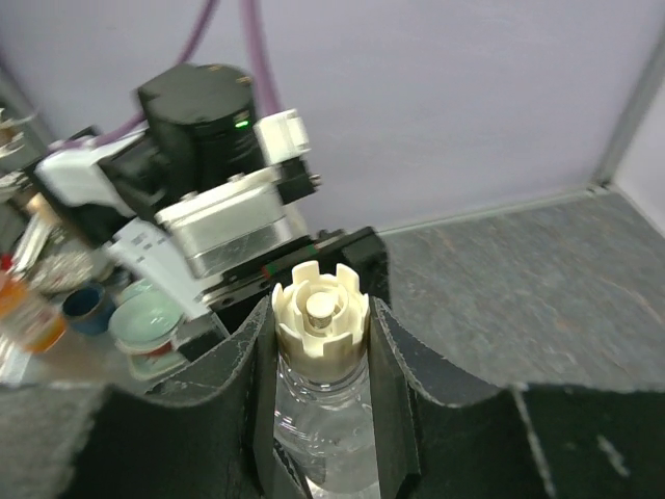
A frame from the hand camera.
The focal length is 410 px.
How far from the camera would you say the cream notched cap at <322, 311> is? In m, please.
0.124 m.
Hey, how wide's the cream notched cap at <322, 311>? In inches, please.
1.1 in.
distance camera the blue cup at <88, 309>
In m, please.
0.755 m.
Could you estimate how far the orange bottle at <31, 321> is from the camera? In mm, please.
684 mm.
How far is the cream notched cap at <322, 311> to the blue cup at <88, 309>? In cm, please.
78.0 cm.
